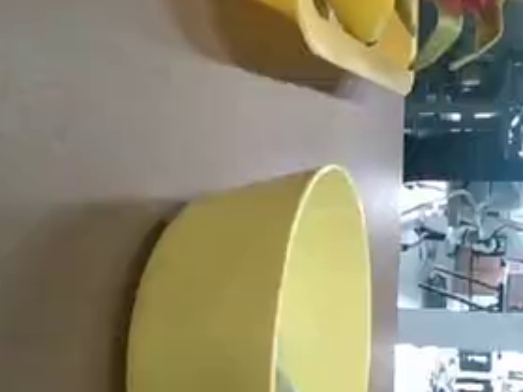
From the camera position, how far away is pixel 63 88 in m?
0.17

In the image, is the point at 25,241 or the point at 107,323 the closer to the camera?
the point at 25,241

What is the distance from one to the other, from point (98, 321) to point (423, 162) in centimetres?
110.6

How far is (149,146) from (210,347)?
64mm

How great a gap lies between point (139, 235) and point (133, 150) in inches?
0.93

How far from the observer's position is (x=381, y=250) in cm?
54.3

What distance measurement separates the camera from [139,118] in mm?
207

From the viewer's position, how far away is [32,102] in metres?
0.17

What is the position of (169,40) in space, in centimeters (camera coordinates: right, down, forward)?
(-2.7, -4.6, 22.2)

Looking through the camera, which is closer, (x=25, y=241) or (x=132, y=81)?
(x=25, y=241)

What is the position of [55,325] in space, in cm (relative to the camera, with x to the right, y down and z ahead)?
(-4.7, 3.0, 17.3)

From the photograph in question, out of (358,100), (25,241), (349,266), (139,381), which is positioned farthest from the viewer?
(358,100)

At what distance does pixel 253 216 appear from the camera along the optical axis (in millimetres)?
194

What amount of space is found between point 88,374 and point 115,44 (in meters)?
0.08

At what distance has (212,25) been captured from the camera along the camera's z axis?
25.1 cm

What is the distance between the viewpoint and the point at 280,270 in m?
0.17

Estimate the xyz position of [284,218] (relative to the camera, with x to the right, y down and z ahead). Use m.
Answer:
(0.006, 0.006, 0.186)

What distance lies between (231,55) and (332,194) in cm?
6.6

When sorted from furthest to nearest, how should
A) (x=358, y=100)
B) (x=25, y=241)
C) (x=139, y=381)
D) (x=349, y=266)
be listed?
(x=358, y=100) > (x=349, y=266) > (x=139, y=381) > (x=25, y=241)

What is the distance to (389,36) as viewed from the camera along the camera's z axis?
0.36 metres

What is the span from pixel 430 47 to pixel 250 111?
0.12m

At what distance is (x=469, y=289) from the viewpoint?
546.3cm
